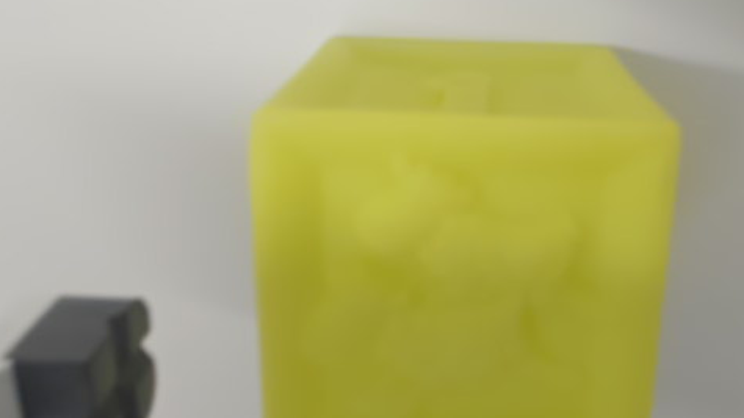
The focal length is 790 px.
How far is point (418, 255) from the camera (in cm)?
10.1
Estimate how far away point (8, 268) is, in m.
0.166
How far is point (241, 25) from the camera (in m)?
0.152
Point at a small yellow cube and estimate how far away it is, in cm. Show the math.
Position in the image: (462, 201)
Edge pixels: (257, 258), (666, 264)
Size in the image = sqrt((666 - 257)^2 + (264 - 258)^2) = 409 px
Actual size: about 5.2 cm
Distance from the camera = focal length * actual size / size in the image = 790 * 5.2 / 409 = 10.0 cm
